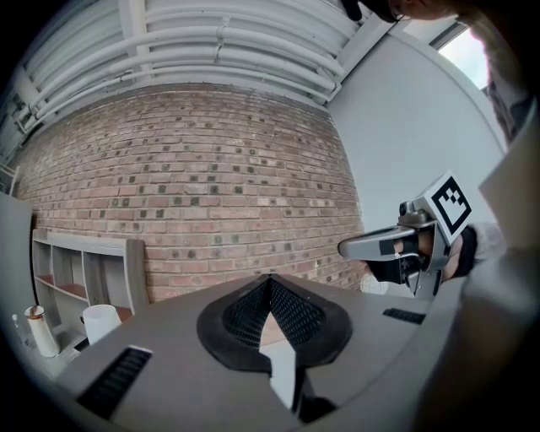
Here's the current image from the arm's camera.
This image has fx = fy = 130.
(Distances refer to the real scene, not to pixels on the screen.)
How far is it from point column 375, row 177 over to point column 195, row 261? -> Approx. 1249mm.
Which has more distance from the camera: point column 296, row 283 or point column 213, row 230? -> Point column 213, row 230.
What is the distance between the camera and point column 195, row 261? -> Approx. 484mm.
